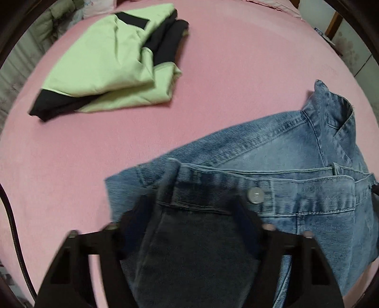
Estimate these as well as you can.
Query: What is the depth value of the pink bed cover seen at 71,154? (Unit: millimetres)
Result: Roughly 152 mm.
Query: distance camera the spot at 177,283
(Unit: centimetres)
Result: The depth is 10.2 cm.
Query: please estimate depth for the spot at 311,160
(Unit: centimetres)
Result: About 14.4 cm.
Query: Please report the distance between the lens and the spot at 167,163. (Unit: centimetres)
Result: 14.0 cm, roughly.
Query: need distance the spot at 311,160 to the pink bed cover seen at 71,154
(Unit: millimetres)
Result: About 324 mm.
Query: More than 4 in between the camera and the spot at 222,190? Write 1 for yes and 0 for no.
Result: 1
